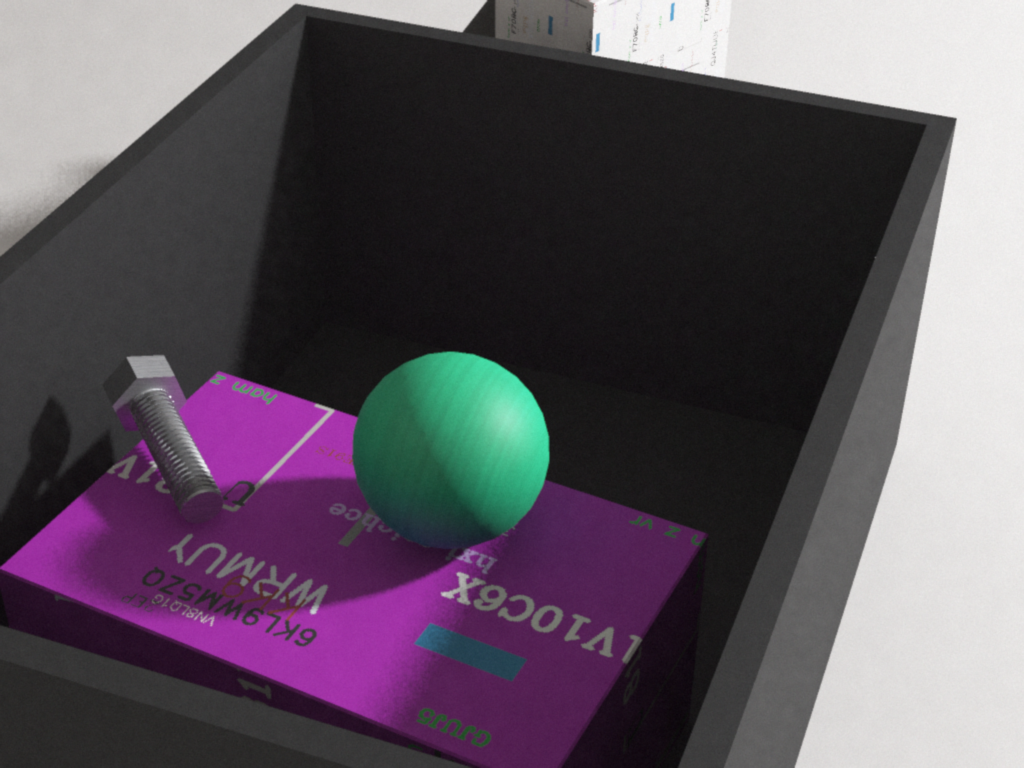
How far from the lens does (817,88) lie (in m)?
1.092

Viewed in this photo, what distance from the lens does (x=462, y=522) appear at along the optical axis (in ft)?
1.825

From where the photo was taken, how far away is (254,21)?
1.164 metres

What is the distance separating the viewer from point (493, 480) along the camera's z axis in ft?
1.810

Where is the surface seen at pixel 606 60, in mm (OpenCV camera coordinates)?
(41, -139, 736)

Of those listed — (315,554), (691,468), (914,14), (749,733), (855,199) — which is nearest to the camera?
(749,733)

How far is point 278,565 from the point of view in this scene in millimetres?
582

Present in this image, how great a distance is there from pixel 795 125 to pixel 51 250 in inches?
12.07

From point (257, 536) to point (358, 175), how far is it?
264 millimetres

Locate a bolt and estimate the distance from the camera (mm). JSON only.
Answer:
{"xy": [164, 432], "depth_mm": 612}

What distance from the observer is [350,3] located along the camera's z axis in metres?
1.189

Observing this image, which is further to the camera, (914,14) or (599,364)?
(914,14)

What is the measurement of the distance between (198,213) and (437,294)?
15.4 centimetres

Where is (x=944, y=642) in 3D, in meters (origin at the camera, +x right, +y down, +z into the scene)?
(0.176, 0.105, 0.694)

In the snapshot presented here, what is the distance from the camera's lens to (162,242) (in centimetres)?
69.1

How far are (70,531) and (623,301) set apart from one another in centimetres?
30.1

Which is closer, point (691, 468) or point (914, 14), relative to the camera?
point (691, 468)

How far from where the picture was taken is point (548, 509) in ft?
1.992
